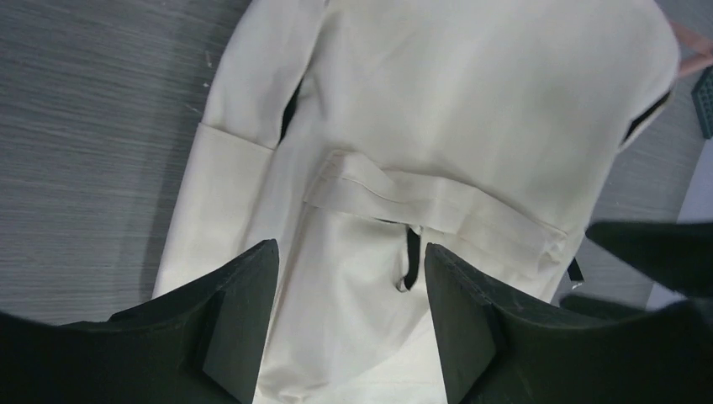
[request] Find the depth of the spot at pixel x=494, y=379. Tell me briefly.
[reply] About 7.4 centimetres.
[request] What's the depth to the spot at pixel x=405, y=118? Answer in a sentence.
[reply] It's roughly 23.8 centimetres from the lens.
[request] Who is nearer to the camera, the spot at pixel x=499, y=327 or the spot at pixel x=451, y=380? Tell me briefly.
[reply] The spot at pixel x=499, y=327.
